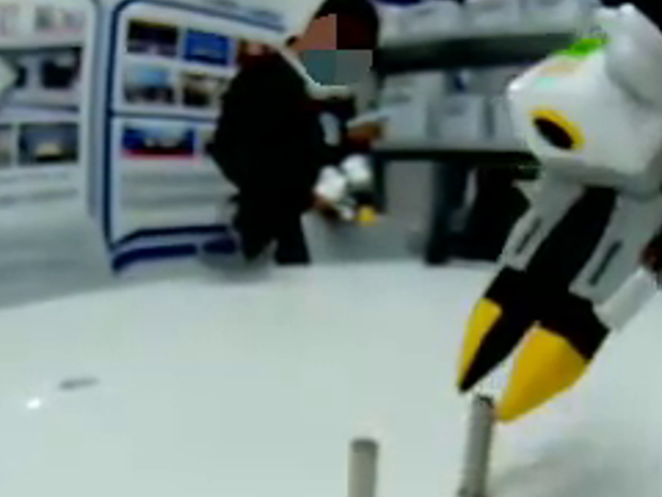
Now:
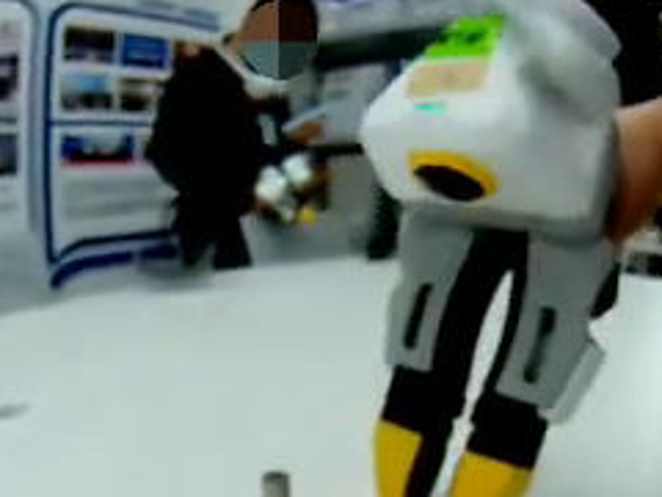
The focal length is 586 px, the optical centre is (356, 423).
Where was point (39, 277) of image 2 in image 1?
[100, 263]
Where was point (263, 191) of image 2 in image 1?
[323, 191]
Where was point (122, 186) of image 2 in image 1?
[182, 180]
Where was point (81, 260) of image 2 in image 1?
[140, 250]
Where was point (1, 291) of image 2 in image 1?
[61, 274]
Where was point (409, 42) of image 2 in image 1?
[469, 52]
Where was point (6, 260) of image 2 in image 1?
[66, 246]
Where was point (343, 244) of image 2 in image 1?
[401, 248]
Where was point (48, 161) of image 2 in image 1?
[108, 151]
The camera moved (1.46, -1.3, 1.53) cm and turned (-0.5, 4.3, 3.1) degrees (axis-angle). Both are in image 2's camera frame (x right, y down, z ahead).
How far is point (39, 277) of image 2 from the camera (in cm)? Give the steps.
Same point in image 1: (100, 263)
Lens distortion: too large to triangulate
Depth ≈ 102.3 cm
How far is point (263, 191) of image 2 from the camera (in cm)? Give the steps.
Same point in image 1: (323, 191)
Lens distortion: too large to triangulate
Depth ≈ 148.7 cm
